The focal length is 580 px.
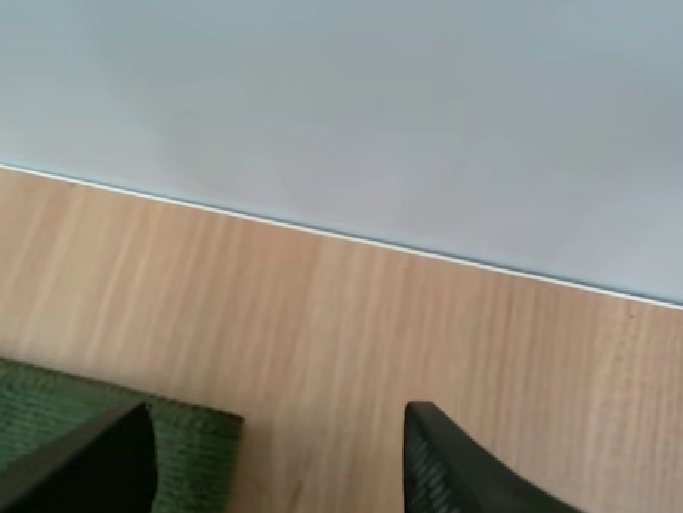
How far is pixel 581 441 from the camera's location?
0.148 metres

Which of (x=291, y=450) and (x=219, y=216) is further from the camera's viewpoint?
(x=219, y=216)

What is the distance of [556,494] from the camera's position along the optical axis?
0.470 feet

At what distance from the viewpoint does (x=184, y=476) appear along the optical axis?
0.475 ft

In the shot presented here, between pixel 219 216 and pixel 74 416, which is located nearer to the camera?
pixel 74 416

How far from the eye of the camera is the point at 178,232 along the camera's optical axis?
0.173m

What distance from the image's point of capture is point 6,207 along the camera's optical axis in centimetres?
17.8

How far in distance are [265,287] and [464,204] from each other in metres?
0.061

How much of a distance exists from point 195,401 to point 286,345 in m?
0.028

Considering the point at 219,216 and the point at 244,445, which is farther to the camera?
the point at 219,216

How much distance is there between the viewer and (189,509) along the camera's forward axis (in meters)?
0.142

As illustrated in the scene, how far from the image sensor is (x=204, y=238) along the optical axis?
172 mm

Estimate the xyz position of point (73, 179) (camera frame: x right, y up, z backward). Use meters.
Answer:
(-0.084, 0.024, -0.181)

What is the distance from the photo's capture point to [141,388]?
0.155 metres

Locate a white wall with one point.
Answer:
(339, 58)

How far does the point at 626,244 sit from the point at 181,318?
121mm

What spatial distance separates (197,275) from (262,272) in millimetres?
19

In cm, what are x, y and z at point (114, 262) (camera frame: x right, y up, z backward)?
(-6.7, -0.2, -17.0)
